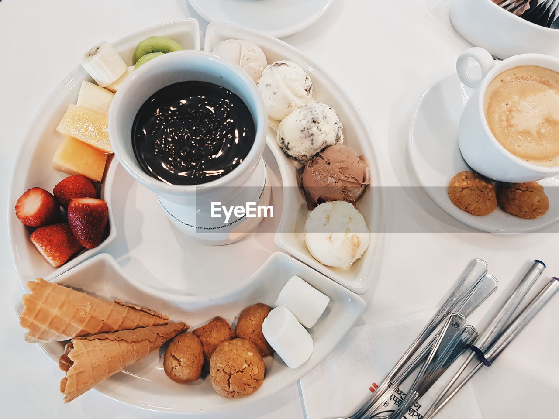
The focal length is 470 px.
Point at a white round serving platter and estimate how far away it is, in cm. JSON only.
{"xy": [191, 262], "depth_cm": 38.9}
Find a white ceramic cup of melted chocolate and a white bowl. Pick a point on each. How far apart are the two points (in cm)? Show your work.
White ceramic cup of melted chocolate: at (208, 193), depth: about 28.3 cm
White bowl: at (48, 144), depth: about 39.0 cm
Offset across the image: about 15.5 cm
Depth offset = 39.0 - 28.3 = 10.7 cm
Total distance = sqrt(offset across the image^2 + depth offset^2) = sqrt(15.5^2 + 10.7^2) = 18.8 cm
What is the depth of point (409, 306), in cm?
38.3
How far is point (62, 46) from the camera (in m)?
0.46
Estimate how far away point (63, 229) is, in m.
0.37
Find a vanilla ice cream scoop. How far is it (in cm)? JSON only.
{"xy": [336, 234], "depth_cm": 35.1}
